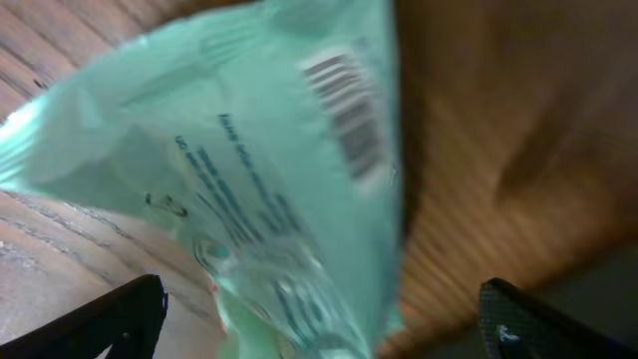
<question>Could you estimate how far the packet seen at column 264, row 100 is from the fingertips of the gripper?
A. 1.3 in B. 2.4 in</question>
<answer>B</answer>
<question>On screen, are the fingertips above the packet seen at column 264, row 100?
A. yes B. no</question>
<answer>B</answer>
